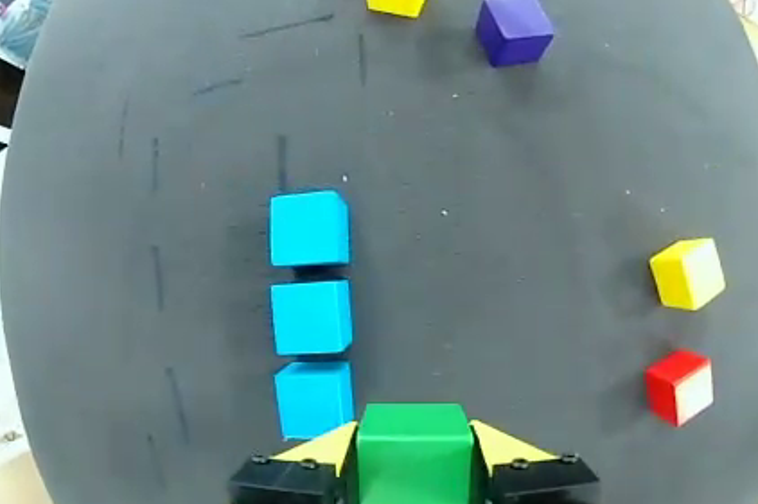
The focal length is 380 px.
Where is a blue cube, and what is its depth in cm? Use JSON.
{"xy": [309, 221], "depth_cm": 15.3}
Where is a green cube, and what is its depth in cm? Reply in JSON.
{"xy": [414, 447], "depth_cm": 9.4}
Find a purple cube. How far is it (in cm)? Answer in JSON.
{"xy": [512, 29], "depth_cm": 15.1}
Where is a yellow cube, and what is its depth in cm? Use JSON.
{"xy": [688, 271], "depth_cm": 15.5}
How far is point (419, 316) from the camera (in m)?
0.185
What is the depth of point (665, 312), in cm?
18.7
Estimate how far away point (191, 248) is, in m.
0.182
